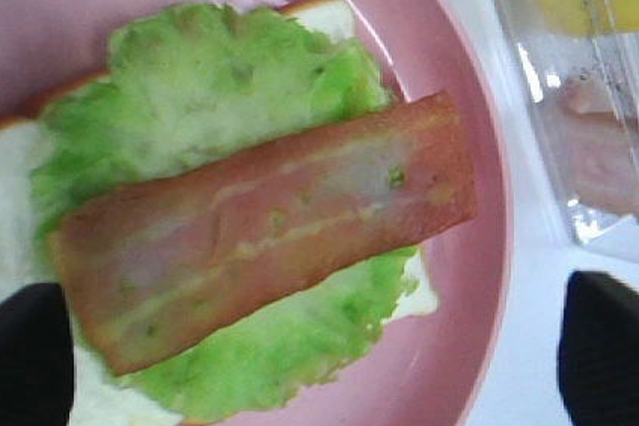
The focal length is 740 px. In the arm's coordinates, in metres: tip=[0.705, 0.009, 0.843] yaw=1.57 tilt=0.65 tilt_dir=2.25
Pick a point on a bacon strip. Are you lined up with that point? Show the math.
Bacon strip: pixel (162, 261)
Where the gripper would land, going straight down: (150, 265)
Error right in the image ≈ 0.003 m
Error up in the image ≈ 0.001 m
Image right, in the arm's axes = (cos(yaw), sin(yaw)) = (cos(1.57), sin(1.57)) = (0.001, 1.000)
Image up, in the arm's axes = (-sin(yaw), cos(yaw)) = (-1.000, 0.001)
Move = error right * image right + error up * image up = 0.003 * (0.001, 1.000) + 0.001 * (-1.000, 0.001) = (-0.001, 0.003) m
New position = tip + move = (0.705, 0.009) + (-0.001, 0.003) = (0.704, 0.012) m
Length of the move = sqrt((-0.001)^2 + 0.003^2) = 0.003 m
Lined up (within 0.02 m)? 0.003 < 0.02, so yes
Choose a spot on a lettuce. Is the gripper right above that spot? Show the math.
Lettuce: pixel (205, 80)
Where the gripper would land, going straight down: (150, 265)
Error right in the image ≈ 0.018 m
Error up in the image ≈ 0.048 m
Image right, in the arm's axes = (cos(yaw), sin(yaw)) = (cos(1.57), sin(1.57)) = (0.001, 1.000)
Image up, in the arm's axes = (-sin(yaw), cos(yaw)) = (-1.000, 0.001)
Move = error right * image right + error up * image up = 0.018 * (0.001, 1.000) + 0.048 * (-1.000, 0.001) = (-0.048, 0.018) m
New position = tip + move = (0.705, 0.009) + (-0.048, 0.018) = (0.657, 0.027) m
Length of the move = sqrt((-0.048)^2 + 0.018^2) = 0.051 m
Lined up (within 0.02 m)? 0.051 >= 0.02, so no
